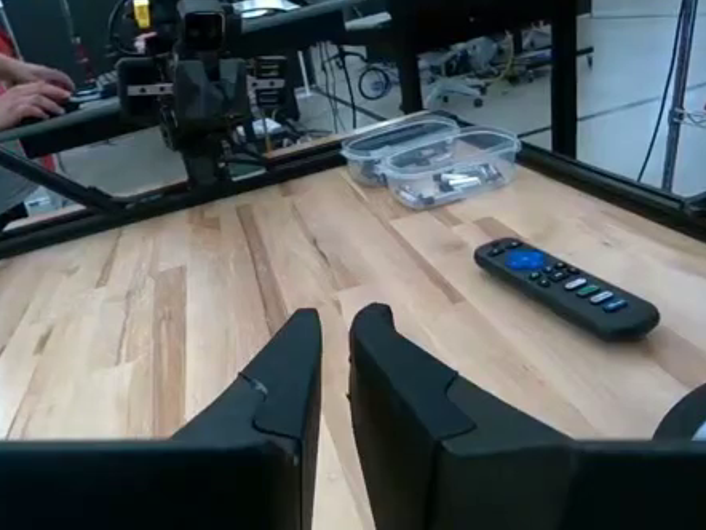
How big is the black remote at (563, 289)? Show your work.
True size ≈ 13.6 cm
Opposite edges: (479, 247), (646, 331)
Apparent size = √((646 - 479)² + (331 - 247)²) = 187 px
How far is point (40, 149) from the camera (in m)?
1.013
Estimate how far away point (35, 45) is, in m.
3.212
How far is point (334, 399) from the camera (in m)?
0.331
